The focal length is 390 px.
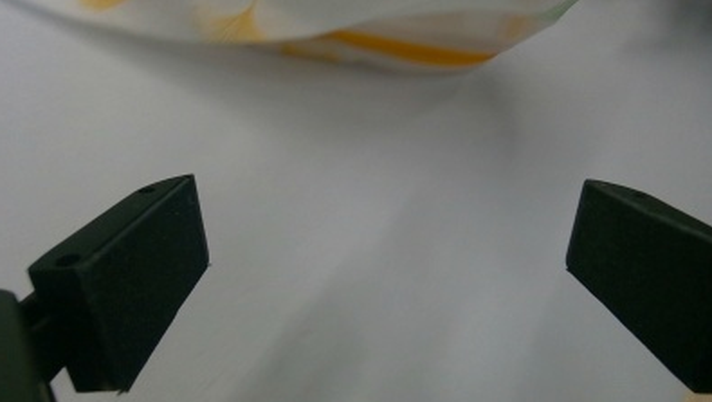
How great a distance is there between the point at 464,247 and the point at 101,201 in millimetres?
165

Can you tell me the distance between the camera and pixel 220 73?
0.23 meters

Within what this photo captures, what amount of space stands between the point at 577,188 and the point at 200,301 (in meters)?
0.19

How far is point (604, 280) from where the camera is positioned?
0.275ft

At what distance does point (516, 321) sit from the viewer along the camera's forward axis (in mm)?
158

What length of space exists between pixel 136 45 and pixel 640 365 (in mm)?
308

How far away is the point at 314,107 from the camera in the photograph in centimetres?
21.9

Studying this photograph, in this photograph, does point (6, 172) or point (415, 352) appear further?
point (6, 172)

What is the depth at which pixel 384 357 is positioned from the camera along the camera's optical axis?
14.7 cm

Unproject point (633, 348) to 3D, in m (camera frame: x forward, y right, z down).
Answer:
(0.155, 0.112, 0.060)

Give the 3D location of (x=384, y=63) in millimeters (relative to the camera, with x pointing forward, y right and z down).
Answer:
(245, 18, -86)

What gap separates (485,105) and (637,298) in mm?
168

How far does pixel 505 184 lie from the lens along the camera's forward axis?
0.640ft

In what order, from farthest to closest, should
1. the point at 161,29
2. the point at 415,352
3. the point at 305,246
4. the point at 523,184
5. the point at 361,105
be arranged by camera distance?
the point at 161,29, the point at 361,105, the point at 523,184, the point at 305,246, the point at 415,352

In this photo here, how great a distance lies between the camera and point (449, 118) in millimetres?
219

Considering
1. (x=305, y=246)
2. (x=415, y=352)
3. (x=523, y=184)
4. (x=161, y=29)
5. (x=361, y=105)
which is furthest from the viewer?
(x=161, y=29)

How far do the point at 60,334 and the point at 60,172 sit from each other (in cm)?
15.8

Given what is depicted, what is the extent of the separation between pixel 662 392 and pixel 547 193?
93mm

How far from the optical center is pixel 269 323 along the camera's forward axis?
152 mm

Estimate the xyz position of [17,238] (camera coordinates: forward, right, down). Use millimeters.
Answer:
(164, -142, 16)

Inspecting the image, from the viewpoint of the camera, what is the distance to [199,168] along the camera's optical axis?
191 millimetres

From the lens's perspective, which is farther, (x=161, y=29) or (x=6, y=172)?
(x=161, y=29)
